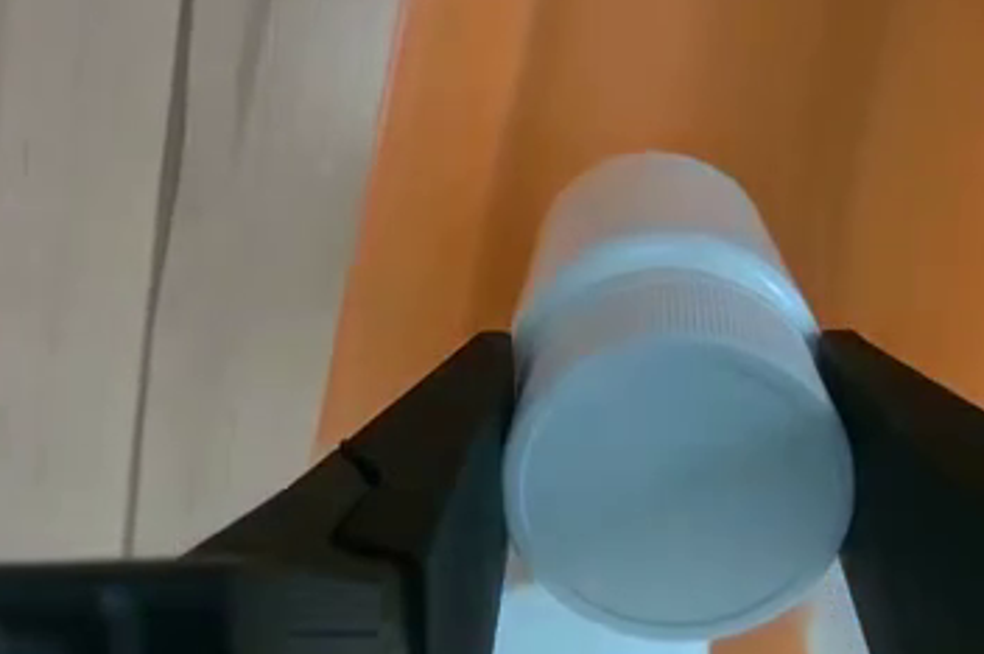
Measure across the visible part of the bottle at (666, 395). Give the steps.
Physical size ≈ 3.2 cm
Opposite edges: (517, 386), (835, 407)
Apparent size = sqrt((835 - 517)^2 + (407 - 386)^2) = 319 px
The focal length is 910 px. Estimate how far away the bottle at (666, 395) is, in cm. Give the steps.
Depth = focal length * physical size / apparent size = 910 * 3.2 / 319 = 9.1 cm
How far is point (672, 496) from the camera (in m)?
0.09
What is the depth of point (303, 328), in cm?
18.6
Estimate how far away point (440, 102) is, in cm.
17.6
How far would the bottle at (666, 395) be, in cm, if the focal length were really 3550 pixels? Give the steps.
Depth = focal length * physical size / apparent size = 3550 * 3.2 / 319 = 35.6 cm
